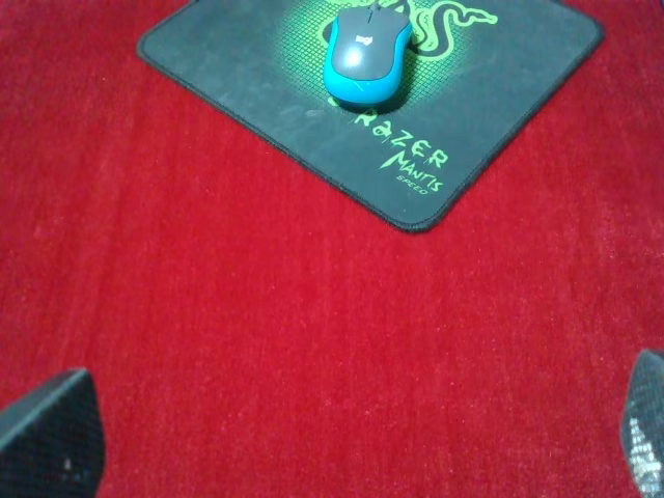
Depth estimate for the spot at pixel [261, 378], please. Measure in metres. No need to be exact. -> 0.35 meters
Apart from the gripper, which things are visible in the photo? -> A computer mouse, a dark mouse pad and a red cloth-like surface are visible.
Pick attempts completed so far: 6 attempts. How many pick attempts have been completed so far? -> 6 attempts.
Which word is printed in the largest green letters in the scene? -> The word "RAZER".
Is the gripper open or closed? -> The gripper is open.
